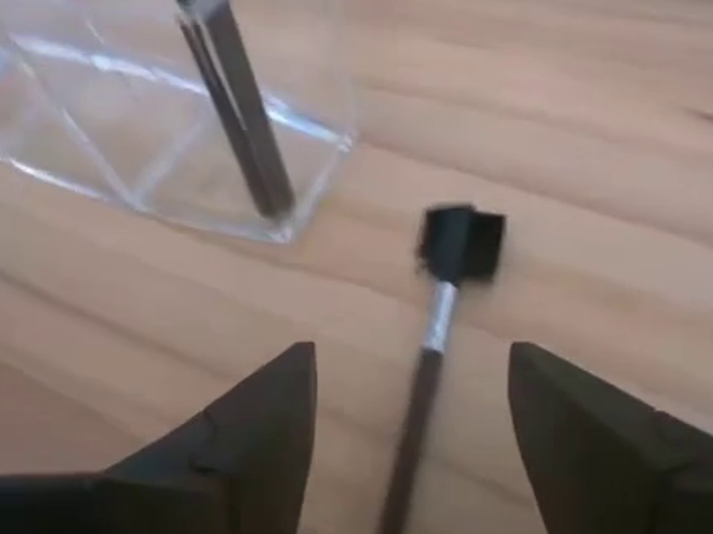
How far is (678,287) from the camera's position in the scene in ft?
0.502

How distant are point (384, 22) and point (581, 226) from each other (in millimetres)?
125

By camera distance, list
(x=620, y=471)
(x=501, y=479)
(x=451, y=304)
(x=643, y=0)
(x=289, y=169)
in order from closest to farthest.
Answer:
1. (x=620, y=471)
2. (x=501, y=479)
3. (x=451, y=304)
4. (x=289, y=169)
5. (x=643, y=0)

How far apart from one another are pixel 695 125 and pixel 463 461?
14.1cm

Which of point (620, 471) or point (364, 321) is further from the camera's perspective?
point (364, 321)

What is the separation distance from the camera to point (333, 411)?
14.5 cm

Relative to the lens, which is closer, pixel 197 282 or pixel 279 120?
pixel 197 282

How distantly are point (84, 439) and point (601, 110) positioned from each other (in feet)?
0.645

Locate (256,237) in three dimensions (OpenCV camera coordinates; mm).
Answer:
(-33, -9, 178)

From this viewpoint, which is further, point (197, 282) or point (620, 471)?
point (197, 282)

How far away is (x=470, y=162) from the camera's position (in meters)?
0.186

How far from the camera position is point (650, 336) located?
147mm

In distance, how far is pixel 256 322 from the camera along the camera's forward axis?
0.162 m

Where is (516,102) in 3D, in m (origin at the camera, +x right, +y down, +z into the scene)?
(0.059, -0.060, 0.198)

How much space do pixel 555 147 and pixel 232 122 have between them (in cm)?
10.7

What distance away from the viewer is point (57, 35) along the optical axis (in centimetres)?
25.2

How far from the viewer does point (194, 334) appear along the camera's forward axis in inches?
6.40

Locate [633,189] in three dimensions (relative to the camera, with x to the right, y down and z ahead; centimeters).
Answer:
(8.9, -2.5, 17.3)

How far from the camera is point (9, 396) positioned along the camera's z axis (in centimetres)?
15.8

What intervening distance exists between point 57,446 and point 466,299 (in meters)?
0.121

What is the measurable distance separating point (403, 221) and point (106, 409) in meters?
0.104

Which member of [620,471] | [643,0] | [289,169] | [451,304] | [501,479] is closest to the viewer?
[620,471]

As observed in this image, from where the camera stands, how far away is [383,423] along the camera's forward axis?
0.142 metres
